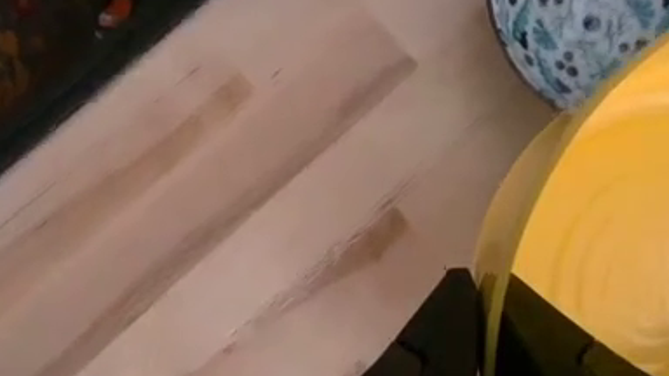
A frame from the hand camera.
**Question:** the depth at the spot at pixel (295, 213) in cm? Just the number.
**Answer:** 28.8

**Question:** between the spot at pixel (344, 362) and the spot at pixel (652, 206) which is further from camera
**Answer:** spot at pixel (344, 362)

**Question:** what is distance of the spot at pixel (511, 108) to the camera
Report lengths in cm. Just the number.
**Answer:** 28.1

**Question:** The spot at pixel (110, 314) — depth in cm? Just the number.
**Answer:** 29.3

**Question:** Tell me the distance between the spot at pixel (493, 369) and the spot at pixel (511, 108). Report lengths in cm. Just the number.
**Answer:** 22.0

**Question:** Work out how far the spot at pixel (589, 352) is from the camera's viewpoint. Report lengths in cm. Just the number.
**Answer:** 6.7

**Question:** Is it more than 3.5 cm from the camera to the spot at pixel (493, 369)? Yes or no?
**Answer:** Yes

